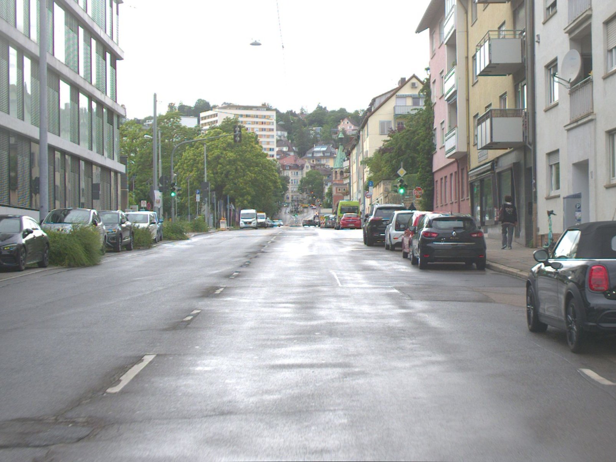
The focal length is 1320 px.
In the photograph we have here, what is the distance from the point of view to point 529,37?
44547 millimetres

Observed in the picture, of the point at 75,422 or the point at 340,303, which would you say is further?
the point at 340,303

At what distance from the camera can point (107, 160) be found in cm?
7279

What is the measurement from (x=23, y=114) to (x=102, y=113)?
2079 centimetres

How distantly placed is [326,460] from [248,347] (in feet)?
21.1

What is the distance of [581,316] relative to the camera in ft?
47.8

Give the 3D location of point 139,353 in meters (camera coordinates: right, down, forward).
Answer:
(-1.75, 1.27, 13.76)

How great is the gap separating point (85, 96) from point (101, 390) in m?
58.2

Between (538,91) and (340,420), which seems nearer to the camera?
(340,420)

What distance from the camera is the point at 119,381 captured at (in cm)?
1159

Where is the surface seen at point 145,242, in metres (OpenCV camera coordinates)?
(-6.49, 0.47, 52.97)

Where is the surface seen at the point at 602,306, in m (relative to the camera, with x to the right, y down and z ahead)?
(3.10, 0.79, 13.83)

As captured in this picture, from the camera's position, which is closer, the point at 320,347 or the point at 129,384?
the point at 129,384

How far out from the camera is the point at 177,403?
10.2 meters

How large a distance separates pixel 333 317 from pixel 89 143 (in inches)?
1979

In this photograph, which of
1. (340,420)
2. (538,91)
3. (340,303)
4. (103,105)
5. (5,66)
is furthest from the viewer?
(103,105)

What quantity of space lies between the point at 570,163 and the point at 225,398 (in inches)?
1182

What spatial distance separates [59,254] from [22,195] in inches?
721

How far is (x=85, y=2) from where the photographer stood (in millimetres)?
66115

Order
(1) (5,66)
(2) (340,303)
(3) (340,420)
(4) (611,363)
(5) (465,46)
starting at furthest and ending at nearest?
(5) (465,46), (1) (5,66), (2) (340,303), (4) (611,363), (3) (340,420)

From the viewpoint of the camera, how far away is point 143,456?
8000mm

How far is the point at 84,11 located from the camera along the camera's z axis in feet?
221

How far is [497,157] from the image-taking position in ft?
182
